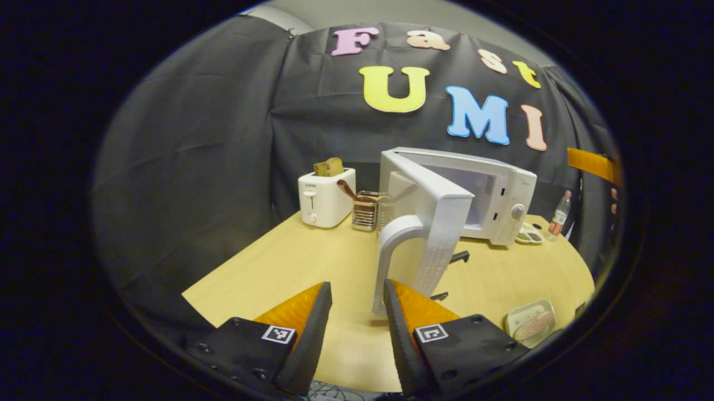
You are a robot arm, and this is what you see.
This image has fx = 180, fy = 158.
Q: Measure the straight-line distance from the point at x=234, y=96 to the toaster at x=325, y=195.
A: 73.6 centimeters
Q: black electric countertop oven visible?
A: no
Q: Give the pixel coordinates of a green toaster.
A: green toaster not found
Q: Does the point at x=457, y=104 appear deeper in the image than the point at x=370, y=259?
A: yes
Q: Point to the table.
A: x=278, y=273
Q: What's the depth of the point at x=312, y=80 in this frame?
A: 70.2 centimeters
